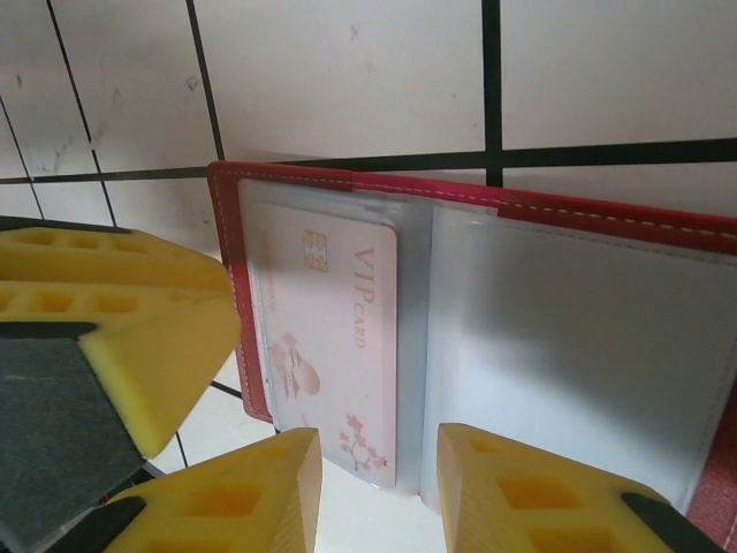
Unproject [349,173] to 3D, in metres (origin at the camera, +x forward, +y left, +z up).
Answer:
(0.123, 0.005, 0.029)

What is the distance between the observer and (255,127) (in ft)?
0.472

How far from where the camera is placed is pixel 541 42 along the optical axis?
0.088 m

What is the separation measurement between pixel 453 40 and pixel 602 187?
4.4 centimetres

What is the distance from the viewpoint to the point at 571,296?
0.094m

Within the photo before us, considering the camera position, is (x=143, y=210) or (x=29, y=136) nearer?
(x=143, y=210)

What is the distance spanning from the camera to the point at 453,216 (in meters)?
0.104

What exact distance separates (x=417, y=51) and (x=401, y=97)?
11mm

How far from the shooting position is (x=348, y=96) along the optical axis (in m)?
0.119

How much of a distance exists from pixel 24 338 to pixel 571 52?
0.380 feet

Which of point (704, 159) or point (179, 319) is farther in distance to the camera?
point (179, 319)

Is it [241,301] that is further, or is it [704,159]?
[241,301]

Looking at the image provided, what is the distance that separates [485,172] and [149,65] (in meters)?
0.137

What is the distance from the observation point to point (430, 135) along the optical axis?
109mm

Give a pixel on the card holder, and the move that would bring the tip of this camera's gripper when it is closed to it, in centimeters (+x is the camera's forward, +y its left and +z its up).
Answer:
[484, 207], offset (0.7, -2.4, 5.1)

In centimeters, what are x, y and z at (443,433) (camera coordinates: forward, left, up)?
(8.4, -1.4, -2.8)

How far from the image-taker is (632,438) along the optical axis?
0.095 metres

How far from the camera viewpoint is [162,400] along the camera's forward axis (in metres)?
0.104
